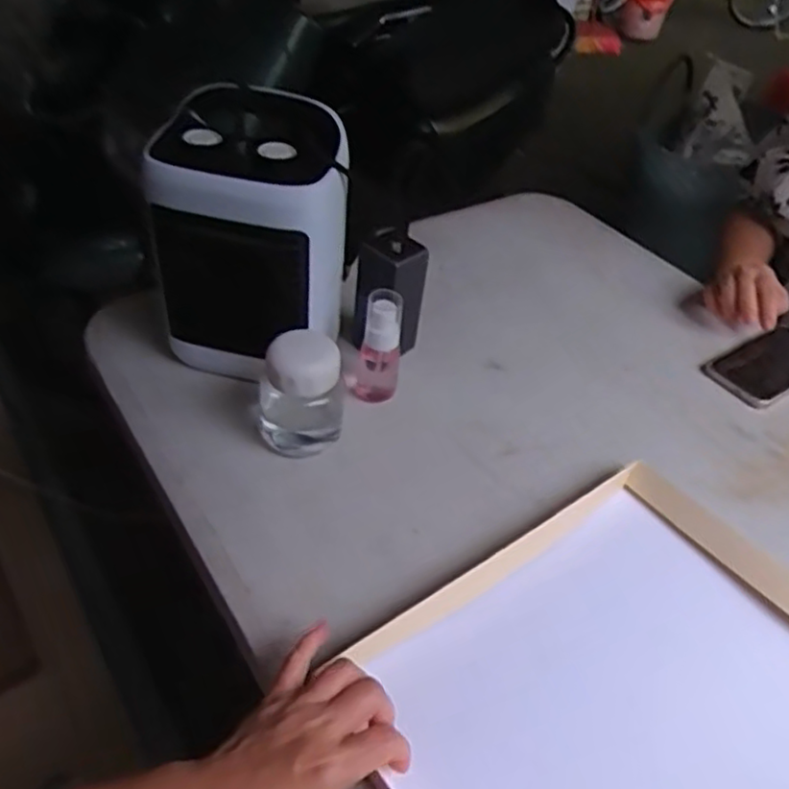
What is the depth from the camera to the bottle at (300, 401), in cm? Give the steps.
Edges: (304, 329), (297, 457)
Real size across the line of sight ≈ 11.4 cm
Size in the image = √((304 - 297)² + (457 - 329)²) = 128 px
Focal length ≈ 690 px
Distance from the camera = focal length · real size / size in the image = 690 · 11.4 / 128 = 61.5 cm
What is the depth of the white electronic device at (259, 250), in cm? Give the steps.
Edges: (246, 87), (246, 380)
Real size across the line of sight ≈ 27.4 cm
Size in the image = 380 - 87 = 293 px
Distance from the camera = focal length · real size / size in the image = 690 · 27.4 / 293 = 64.5 cm
